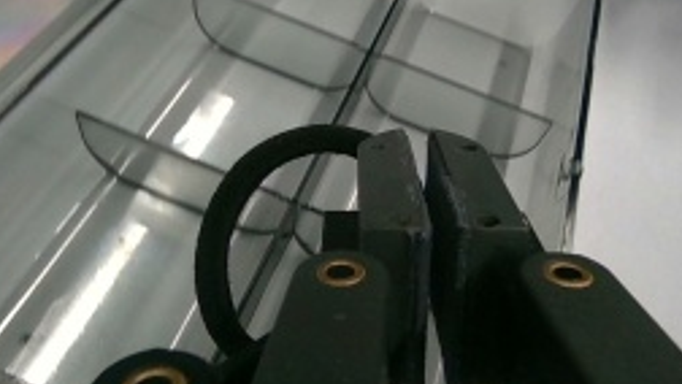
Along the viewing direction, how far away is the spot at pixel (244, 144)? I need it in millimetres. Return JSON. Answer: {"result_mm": 183}
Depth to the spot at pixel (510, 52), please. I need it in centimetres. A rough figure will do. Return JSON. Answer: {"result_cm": 23}
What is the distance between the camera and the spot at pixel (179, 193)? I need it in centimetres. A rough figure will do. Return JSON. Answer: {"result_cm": 17}
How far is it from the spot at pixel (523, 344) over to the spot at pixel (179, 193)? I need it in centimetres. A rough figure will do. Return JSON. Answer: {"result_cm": 12}
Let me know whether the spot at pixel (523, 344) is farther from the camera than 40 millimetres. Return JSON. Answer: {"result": true}
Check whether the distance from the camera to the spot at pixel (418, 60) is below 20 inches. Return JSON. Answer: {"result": true}
